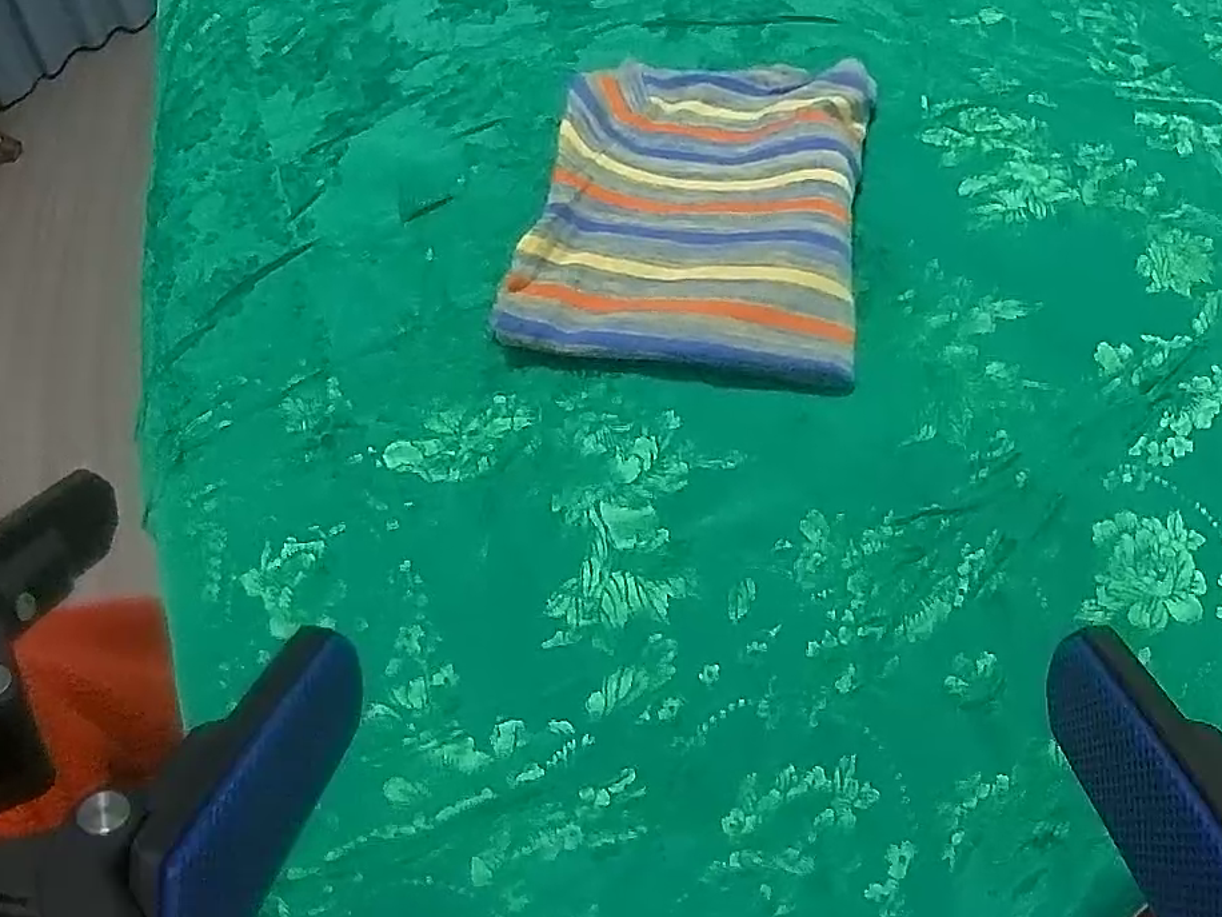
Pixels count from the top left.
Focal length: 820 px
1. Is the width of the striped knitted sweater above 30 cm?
No
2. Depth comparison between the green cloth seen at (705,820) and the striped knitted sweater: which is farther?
The striped knitted sweater
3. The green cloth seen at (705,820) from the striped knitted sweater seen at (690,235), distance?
28.6 cm
